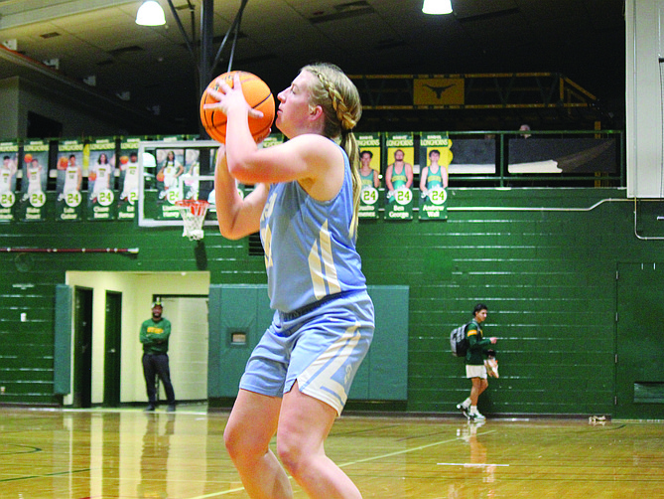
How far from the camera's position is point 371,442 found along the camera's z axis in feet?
30.5

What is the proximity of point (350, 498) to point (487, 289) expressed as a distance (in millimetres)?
11660

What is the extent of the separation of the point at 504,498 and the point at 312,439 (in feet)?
9.71

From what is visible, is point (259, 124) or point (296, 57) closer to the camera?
point (259, 124)

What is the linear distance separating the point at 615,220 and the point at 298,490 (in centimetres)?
964

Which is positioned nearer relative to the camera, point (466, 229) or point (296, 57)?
point (466, 229)

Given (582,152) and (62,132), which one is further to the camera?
(62,132)

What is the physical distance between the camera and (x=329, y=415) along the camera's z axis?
2.71 metres

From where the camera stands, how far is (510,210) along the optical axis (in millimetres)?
14092

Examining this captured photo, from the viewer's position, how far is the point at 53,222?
1541 centimetres

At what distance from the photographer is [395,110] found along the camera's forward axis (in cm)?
1875

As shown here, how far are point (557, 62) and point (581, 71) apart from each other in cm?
92

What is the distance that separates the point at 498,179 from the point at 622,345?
10.8 feet

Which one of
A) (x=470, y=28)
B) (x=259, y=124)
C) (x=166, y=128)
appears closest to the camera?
(x=259, y=124)

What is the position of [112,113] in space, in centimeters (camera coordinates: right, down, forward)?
(-489, -302, 1944)

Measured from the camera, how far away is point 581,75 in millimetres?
20075

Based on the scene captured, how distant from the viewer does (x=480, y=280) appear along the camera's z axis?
46.2ft

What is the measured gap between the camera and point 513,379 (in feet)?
45.6

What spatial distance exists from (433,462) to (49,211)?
1030 centimetres

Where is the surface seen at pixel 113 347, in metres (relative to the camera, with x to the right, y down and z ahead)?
(-4.19, 1.88, 16.75)

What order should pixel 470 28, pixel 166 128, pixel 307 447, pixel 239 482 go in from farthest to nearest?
pixel 166 128 → pixel 470 28 → pixel 239 482 → pixel 307 447

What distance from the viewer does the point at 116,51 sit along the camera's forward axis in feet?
53.4

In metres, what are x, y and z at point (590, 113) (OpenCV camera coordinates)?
(5.30, -2.78, 17.90)
